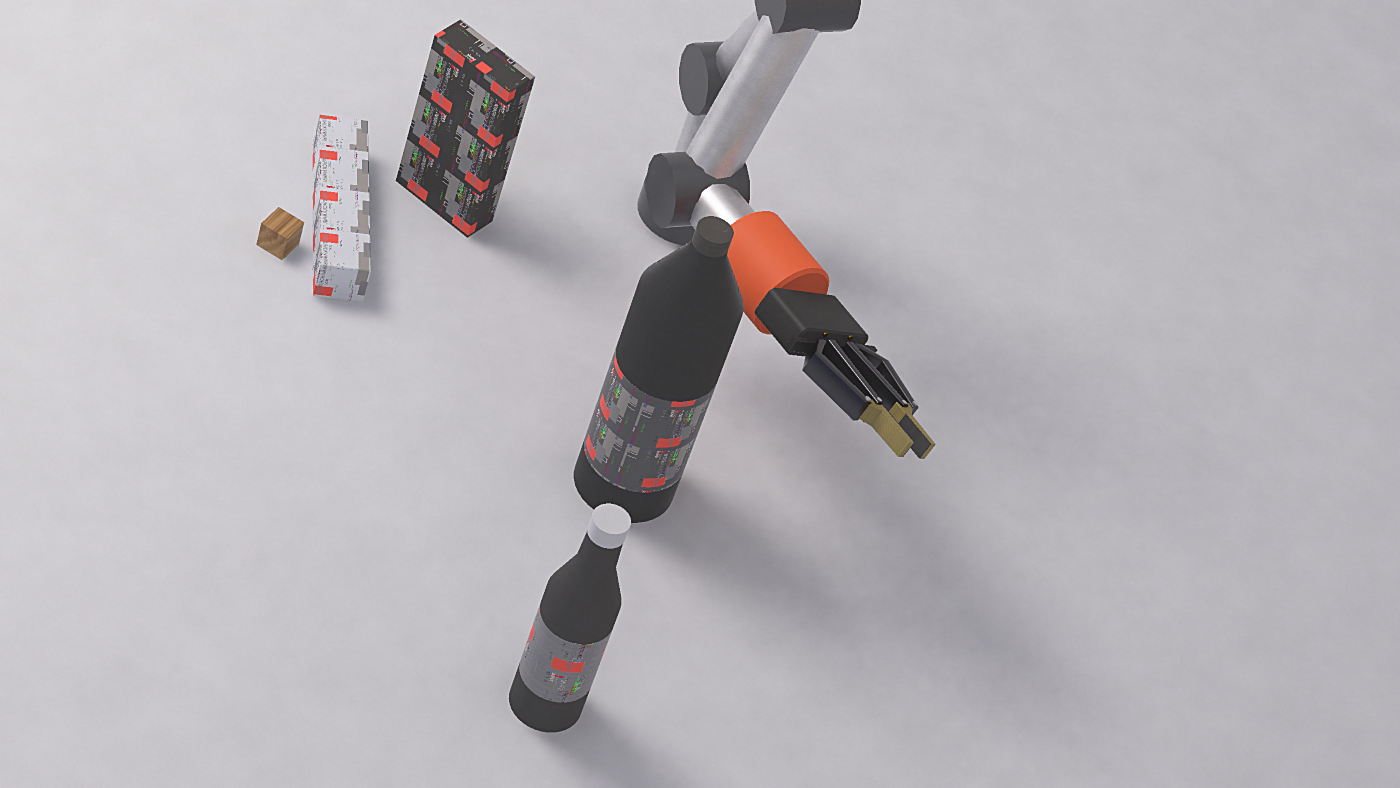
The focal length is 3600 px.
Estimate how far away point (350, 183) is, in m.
3.162
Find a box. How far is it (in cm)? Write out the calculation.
Location: (340, 208)
Endpoints: (312, 208), (369, 208)
Span in pixels = 369 - 312 = 57 px
True span: about 5.0 cm
Depth = focal length * true span / span in pixels = 3600 * 5.0 / 57 = 315.8 cm
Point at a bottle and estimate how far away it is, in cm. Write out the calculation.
Location: (572, 628)
Endpoints: (540, 604), (611, 630)
Span in pixels = sqrt((611 - 540)^2 + (630 - 604)^2) = 76 px
True span: about 5.8 cm
Depth = focal length * true span / span in pixels = 3600 * 5.8 / 76 = 274.7 cm
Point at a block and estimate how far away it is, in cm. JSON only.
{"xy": [280, 233], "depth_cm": 311.8}
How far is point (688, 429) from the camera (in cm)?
296.1
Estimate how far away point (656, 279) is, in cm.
287.2
